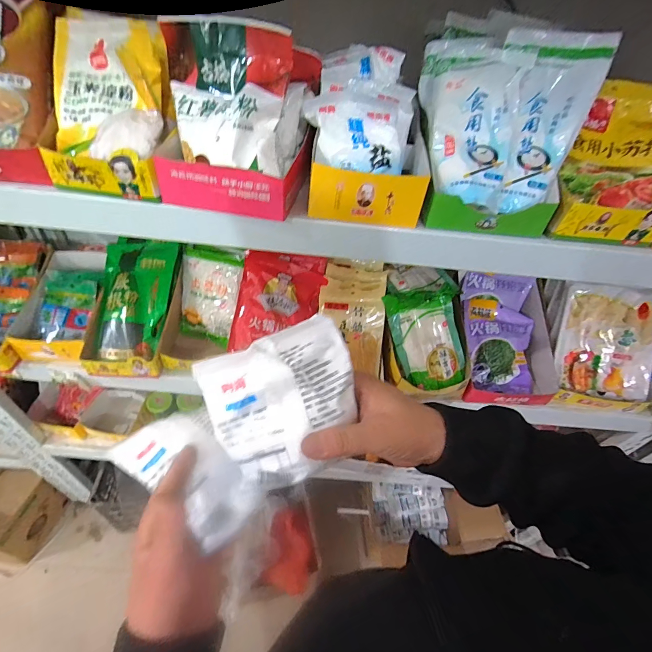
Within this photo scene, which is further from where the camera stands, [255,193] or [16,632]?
[16,632]

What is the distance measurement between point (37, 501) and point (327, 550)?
1048 mm

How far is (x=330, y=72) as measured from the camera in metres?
0.49

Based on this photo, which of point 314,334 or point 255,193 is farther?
point 255,193

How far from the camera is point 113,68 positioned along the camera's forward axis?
0.42 m

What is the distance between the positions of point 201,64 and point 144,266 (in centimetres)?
44.4

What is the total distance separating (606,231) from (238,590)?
123.1 centimetres

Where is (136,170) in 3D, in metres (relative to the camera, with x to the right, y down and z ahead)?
(-0.224, -0.183, 0.407)

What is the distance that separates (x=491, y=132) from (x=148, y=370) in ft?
2.29

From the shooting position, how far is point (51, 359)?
0.71 meters

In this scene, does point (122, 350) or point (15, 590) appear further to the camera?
point (15, 590)

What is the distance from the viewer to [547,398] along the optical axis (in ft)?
2.49

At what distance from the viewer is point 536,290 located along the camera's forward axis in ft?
2.71

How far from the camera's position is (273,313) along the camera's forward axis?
683mm

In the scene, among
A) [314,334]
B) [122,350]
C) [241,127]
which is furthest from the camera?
[122,350]

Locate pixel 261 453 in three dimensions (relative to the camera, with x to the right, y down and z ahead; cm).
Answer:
(-5.0, 9.8, 26.7)

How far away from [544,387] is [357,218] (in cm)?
63.4

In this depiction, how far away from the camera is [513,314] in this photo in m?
0.84

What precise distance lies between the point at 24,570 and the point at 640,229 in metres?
1.96

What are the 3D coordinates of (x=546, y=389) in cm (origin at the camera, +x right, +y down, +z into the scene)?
(49.7, 14.4, 77.9)

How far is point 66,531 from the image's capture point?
1334 mm

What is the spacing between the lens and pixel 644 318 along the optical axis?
80.8 cm

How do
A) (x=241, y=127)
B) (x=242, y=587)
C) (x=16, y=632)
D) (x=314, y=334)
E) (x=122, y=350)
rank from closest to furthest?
(x=314, y=334)
(x=241, y=127)
(x=122, y=350)
(x=242, y=587)
(x=16, y=632)
